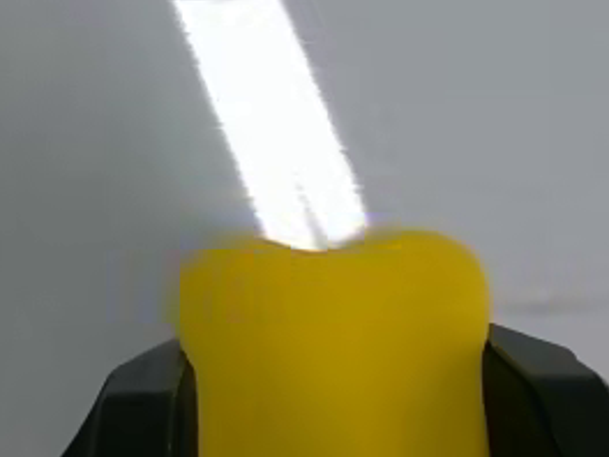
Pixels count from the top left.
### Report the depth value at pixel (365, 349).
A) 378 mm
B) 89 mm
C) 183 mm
B

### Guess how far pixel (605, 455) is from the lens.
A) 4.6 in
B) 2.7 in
B

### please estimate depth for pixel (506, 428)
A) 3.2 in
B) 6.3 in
A

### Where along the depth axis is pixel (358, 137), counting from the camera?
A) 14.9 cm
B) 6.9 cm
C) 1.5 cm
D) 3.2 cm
A

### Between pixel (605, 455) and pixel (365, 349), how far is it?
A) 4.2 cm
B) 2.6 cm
B

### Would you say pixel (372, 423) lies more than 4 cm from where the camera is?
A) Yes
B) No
A

